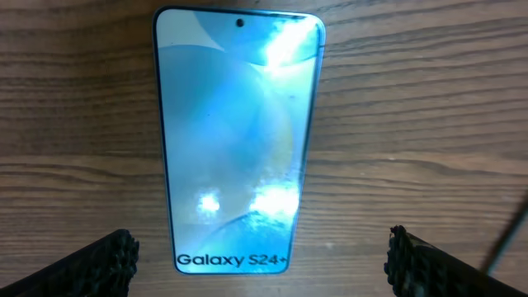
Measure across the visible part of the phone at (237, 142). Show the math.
True size ≈ 7.4 cm
Edges: (162, 138), (306, 146)
Apparent size = √((306 − 162)² + (146 − 138)²) = 144 px
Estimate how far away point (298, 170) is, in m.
0.147
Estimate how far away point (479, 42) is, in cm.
13.6
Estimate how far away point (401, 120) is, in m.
0.151
